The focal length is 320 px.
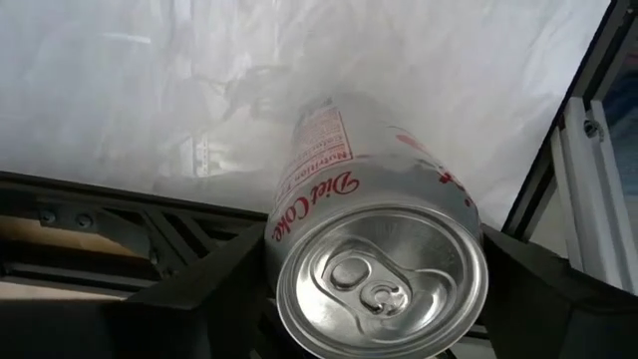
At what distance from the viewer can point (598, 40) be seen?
171 millimetres

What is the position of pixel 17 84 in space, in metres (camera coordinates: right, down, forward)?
(-0.166, -0.054, 0.175)

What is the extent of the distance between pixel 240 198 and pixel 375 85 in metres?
0.11

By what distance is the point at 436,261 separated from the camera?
0.08 m

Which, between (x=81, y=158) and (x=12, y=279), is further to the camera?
(x=12, y=279)

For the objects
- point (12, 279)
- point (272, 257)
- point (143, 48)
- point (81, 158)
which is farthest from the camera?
point (12, 279)

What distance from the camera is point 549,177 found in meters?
0.20

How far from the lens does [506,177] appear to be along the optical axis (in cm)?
20.3

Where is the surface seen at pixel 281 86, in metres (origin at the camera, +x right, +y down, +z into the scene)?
(-0.022, -0.053, 0.177)

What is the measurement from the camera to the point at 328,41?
167 millimetres

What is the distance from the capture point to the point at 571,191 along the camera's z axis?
6.56 inches

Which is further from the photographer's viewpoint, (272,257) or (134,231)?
(134,231)

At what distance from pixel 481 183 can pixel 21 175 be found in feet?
0.95

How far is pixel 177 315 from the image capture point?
5.0cm

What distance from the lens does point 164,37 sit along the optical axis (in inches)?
6.58

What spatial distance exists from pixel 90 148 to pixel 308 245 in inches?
7.21

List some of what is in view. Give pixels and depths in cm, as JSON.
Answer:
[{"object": "Diet Coke can", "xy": [374, 250], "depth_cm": 7.5}]

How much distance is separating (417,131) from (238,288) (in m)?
0.15
